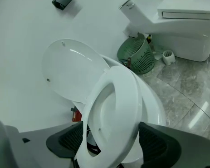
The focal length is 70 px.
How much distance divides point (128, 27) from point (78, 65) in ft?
2.384

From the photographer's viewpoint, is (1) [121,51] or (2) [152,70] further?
(1) [121,51]

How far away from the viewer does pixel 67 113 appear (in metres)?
0.875

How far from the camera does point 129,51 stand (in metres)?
0.804

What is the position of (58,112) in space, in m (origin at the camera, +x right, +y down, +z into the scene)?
(-0.638, 0.373, 0.793)

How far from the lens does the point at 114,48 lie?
75.0 cm

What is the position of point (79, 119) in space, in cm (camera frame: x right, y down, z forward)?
(-24.7, 33.2, 59.2)

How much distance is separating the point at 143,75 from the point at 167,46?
385 mm

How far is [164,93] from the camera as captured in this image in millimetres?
461

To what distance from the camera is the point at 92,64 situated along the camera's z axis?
1.325ft

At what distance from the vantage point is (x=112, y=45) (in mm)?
727

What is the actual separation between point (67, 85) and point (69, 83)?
24 millimetres

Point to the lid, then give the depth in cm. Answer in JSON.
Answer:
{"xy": [69, 70], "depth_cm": 40.6}

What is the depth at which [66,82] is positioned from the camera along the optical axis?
1.401 ft

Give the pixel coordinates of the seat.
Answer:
(128, 104)

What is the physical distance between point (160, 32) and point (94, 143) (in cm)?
123.5

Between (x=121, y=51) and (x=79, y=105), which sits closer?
(x=79, y=105)

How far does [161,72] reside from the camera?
541 millimetres

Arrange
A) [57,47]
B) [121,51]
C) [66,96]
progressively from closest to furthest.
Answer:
[57,47]
[66,96]
[121,51]
